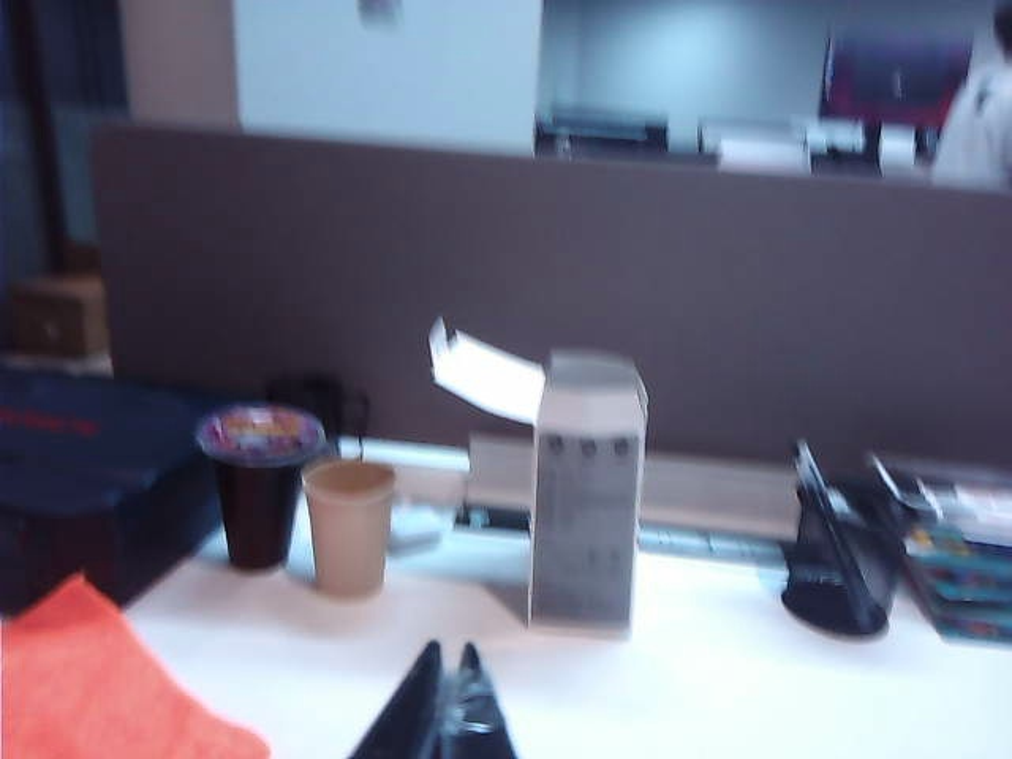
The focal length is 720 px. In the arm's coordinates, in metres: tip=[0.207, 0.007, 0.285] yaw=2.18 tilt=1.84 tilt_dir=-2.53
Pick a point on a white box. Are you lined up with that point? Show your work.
White box: at (585, 492)
Where the gripper would land if lowered vertically: below the picture
Gap right in the picture: about 0.060 m
Gap up in the picture: about 0.399 m
Picture right, in the arm's axes = (cos(yaw), sin(yaw)) = (cos(2.18), sin(2.18)) = (-0.572, 0.820)
Picture up, in the arm's axes = (-sin(yaw), cos(yaw)) = (-0.820, -0.572)
Move = gap right * picture right + gap up * picture up = 0.060 * (-0.572, 0.820) + 0.399 * (-0.820, -0.572) = (-0.361, -0.179) m
Goal = tip + move = (0.207, 0.007) + (-0.361, -0.179) = (-0.154, -0.172) m
Length of the move = sqrt((-0.361)^2 + (-0.179)^2) = 0.403 m
Lined up (within 0.02 m)? 0.403 >= 0.02, so no
